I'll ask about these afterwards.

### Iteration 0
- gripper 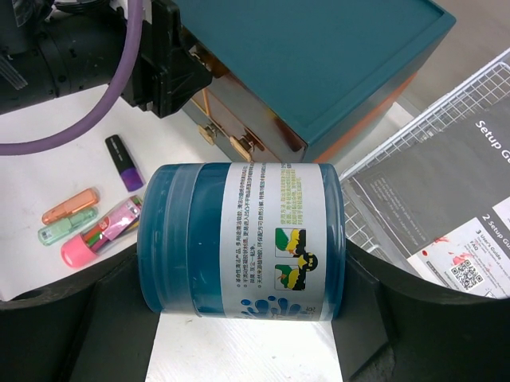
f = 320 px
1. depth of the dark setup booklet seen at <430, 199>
approx. 0.281 meters

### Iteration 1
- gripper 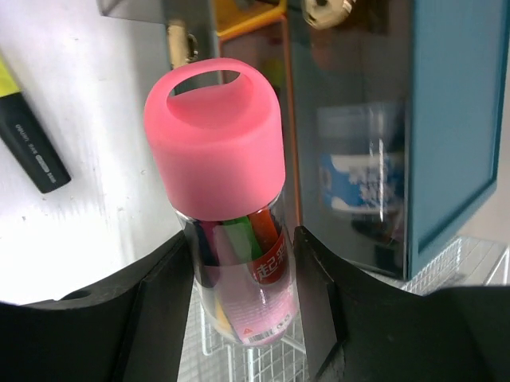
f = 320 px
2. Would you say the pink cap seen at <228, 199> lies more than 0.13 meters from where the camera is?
no
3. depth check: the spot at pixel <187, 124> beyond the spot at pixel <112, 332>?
yes
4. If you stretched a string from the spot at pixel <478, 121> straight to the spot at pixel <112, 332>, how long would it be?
approx. 0.297 meters
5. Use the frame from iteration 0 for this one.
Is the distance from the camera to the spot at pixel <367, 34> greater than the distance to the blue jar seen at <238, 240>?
yes
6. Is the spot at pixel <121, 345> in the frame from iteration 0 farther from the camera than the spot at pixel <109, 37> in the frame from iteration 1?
no
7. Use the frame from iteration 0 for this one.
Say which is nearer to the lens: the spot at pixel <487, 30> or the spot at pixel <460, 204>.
the spot at pixel <460, 204>
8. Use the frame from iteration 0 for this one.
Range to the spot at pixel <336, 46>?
approx. 0.318 meters
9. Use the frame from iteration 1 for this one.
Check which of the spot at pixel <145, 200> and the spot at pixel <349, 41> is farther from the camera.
the spot at pixel <145, 200>
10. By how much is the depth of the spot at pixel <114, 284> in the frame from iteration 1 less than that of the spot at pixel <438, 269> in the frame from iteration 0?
0.174 meters
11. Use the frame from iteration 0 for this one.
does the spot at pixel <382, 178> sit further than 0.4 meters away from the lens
no
